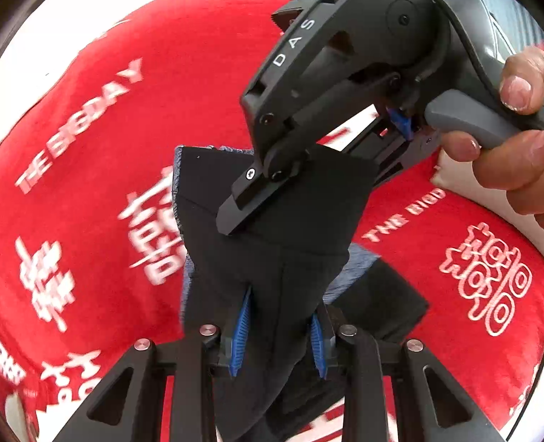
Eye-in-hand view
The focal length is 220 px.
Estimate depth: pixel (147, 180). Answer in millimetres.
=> Roughly 287mm.
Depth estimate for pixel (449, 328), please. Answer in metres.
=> Around 0.206m.
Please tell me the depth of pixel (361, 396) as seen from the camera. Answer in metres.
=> About 0.044m.
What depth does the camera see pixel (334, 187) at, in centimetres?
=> 8.6cm, roughly.
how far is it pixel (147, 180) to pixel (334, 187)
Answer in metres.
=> Around 0.295m.
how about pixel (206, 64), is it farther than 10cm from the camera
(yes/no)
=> Yes.
